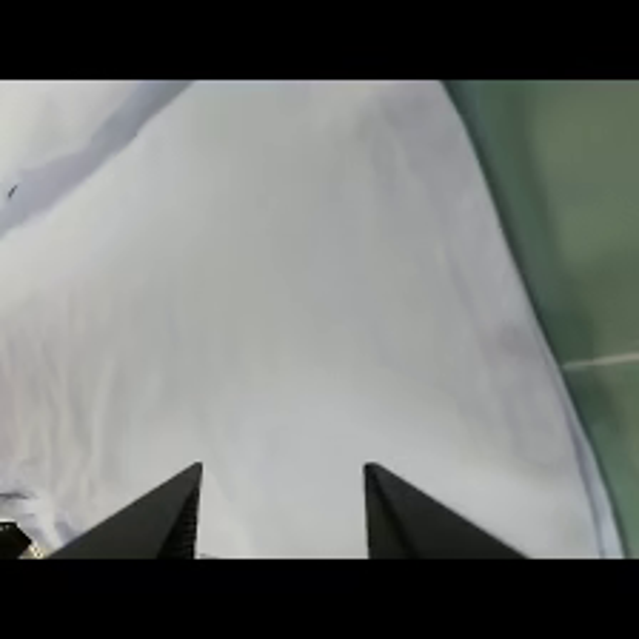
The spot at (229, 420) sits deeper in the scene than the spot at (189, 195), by 4.5 cm.
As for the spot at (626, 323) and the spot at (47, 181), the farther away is the spot at (47, 181).
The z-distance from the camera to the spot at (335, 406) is 22.1 cm.
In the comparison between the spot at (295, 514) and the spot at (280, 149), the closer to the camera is the spot at (280, 149).
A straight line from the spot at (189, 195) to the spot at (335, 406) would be 9.1 cm long.
